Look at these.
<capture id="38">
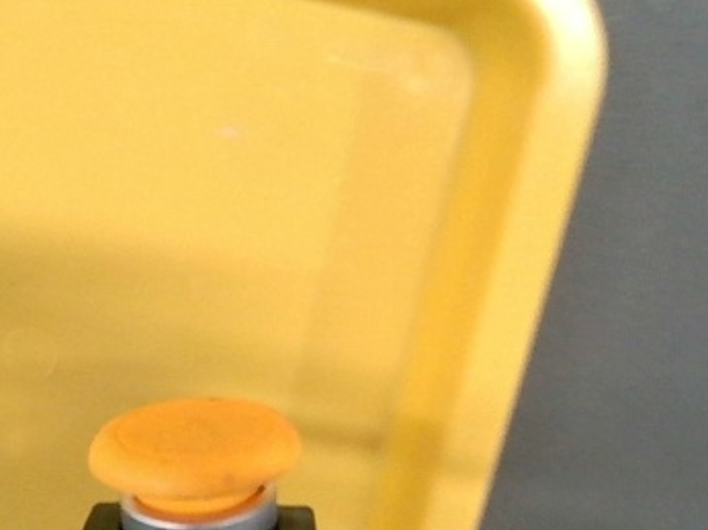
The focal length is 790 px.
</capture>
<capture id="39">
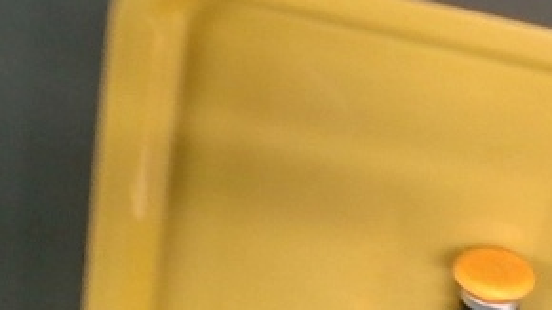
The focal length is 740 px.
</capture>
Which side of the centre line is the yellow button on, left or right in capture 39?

right

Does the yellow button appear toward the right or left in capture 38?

left

